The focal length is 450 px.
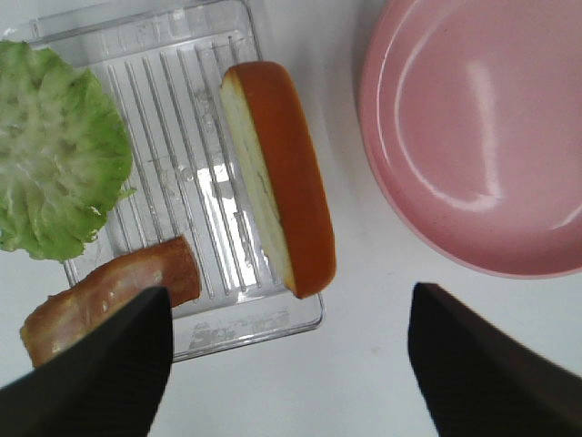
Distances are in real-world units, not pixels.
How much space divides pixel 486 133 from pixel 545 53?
0.060m

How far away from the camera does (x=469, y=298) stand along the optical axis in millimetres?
306

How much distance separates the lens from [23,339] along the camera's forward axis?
8.29 inches

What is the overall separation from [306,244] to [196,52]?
17.4 centimetres

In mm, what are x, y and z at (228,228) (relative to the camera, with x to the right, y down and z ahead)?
(-40, 19, 296)

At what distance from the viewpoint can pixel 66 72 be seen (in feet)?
0.821

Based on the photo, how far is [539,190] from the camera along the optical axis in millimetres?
293

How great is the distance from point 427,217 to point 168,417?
222mm

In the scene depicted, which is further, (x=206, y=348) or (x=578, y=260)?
(x=578, y=260)

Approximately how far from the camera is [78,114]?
26.4cm

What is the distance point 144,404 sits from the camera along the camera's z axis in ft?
0.327

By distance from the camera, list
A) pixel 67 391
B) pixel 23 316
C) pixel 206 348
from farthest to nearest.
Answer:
pixel 23 316, pixel 206 348, pixel 67 391

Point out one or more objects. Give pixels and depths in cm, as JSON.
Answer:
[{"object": "plate", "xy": [482, 137], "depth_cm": 28.8}]

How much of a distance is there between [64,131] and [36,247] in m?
0.071

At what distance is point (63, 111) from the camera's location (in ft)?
0.828

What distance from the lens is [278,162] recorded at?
0.506 ft

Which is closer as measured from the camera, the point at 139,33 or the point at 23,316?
the point at 139,33

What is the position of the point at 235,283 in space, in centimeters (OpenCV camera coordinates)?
(-3.6, 5.7, 30.0)
